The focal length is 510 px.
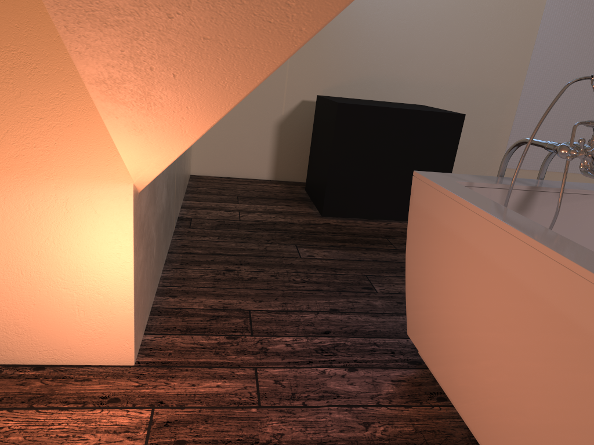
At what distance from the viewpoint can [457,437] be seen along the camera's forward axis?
1.49 meters

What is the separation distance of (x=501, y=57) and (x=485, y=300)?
3.84 meters

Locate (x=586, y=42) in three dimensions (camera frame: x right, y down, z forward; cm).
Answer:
(252, -175, 448)

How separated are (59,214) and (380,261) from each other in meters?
1.78

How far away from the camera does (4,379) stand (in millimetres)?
1528

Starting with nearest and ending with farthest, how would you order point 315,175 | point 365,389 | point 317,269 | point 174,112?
point 174,112, point 365,389, point 317,269, point 315,175

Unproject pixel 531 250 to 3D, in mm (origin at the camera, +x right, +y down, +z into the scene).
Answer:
(496, 16, 1090)

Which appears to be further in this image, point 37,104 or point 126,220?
point 126,220

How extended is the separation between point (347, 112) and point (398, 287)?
4.45 ft

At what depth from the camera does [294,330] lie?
1.98m

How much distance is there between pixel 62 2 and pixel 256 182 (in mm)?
3773

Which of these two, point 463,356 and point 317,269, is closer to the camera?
point 463,356

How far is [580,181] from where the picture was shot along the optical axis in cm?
496

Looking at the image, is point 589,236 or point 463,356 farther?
point 589,236

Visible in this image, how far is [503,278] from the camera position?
3.90 feet

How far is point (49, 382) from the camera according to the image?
1.54 m

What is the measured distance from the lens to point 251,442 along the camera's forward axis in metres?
1.39

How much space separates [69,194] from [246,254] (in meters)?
1.37

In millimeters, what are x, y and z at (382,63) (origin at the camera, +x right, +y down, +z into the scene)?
(720, -1512, 4324)

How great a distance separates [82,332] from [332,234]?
1.86 m

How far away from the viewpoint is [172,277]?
2331mm

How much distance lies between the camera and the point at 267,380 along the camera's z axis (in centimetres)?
165

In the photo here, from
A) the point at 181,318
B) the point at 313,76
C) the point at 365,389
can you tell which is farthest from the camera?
the point at 313,76
